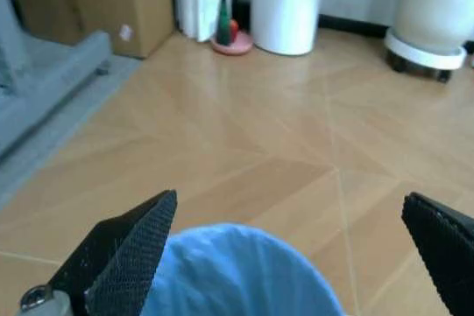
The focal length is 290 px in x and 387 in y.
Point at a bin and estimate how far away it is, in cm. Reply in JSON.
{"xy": [285, 11], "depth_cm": 134.9}
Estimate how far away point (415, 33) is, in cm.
137.7
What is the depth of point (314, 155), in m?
0.911
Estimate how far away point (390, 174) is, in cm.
89.0
